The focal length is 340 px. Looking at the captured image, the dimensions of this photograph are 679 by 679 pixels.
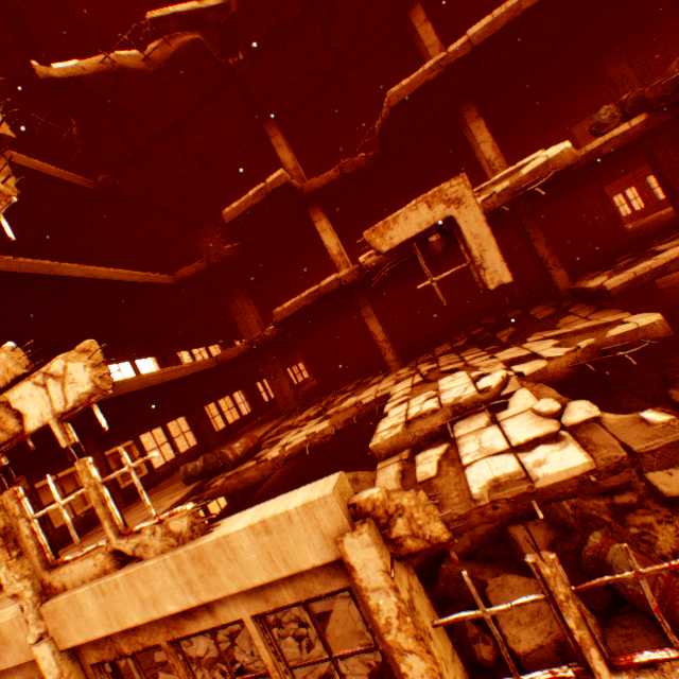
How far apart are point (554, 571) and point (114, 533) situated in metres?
5.09

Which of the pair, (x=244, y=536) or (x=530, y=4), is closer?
(x=244, y=536)

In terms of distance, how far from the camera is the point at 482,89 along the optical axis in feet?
29.7

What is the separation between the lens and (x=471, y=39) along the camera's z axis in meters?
7.24

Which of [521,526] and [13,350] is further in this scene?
[521,526]

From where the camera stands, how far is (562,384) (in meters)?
11.0

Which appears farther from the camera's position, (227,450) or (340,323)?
(340,323)

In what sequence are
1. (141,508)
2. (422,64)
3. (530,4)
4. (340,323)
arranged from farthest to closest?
(340,323) > (422,64) > (141,508) > (530,4)

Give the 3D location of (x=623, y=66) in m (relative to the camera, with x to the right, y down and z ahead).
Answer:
(8.76, -8.43, 10.48)

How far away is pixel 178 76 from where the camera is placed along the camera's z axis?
25.9 feet

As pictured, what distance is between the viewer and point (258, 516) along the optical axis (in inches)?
150

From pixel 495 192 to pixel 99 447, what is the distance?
13.3 metres

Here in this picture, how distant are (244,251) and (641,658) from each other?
1181cm

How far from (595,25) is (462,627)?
13.5 metres

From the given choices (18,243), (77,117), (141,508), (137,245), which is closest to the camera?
(77,117)

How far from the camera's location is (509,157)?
624 inches

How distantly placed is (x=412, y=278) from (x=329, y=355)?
21.4ft

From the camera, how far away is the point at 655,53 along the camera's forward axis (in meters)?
12.6

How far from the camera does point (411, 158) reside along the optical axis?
10.9m

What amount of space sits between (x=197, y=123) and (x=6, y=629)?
11.2 meters

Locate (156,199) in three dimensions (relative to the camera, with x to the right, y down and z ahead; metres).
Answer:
(-6.18, -4.71, 11.46)

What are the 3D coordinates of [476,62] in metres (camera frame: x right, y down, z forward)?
(3.14, -6.34, 7.76)

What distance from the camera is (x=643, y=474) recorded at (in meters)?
5.13
